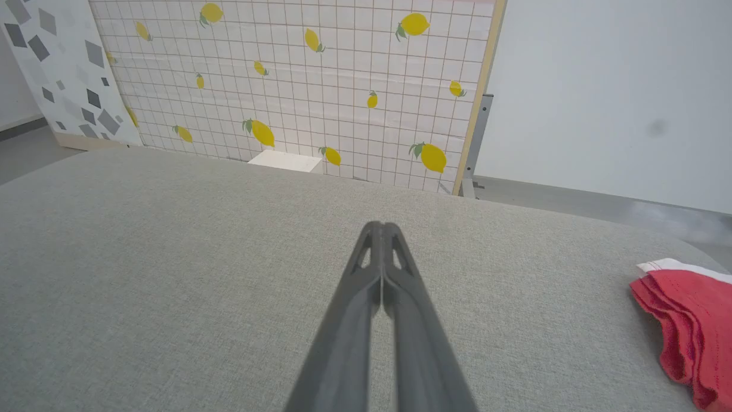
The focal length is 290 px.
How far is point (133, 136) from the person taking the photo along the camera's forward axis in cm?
121.2

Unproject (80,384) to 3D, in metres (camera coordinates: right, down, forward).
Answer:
(-0.207, 0.129, 0.209)

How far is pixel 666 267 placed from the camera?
274 mm

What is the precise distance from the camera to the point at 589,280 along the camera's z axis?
0.991ft

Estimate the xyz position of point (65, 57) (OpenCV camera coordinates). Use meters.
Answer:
(-1.131, -0.559, 1.076)

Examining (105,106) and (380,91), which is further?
(105,106)

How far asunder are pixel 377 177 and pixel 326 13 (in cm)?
49.6

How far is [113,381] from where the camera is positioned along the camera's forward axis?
21.1 centimetres

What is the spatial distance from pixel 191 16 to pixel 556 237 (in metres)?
1.097

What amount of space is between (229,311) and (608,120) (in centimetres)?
115.0

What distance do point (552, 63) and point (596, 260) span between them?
776 mm

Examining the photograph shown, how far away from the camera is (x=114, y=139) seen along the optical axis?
126.0 centimetres

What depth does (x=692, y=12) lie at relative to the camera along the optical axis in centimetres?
70.6

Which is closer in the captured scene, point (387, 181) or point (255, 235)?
point (255, 235)

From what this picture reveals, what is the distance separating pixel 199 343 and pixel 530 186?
3.740 ft

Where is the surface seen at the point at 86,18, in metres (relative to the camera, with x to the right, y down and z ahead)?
(-0.939, -0.630, 0.954)

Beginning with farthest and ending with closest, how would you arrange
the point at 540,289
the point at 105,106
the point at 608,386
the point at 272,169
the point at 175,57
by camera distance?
the point at 105,106 > the point at 175,57 > the point at 272,169 > the point at 540,289 > the point at 608,386

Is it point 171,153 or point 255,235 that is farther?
point 171,153

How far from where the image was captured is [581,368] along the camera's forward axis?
8.82 inches

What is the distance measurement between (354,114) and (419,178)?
0.965 feet

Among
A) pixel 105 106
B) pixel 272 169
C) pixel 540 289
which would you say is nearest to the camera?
pixel 540 289

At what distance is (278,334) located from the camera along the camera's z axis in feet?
0.796

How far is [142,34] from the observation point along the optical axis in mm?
944
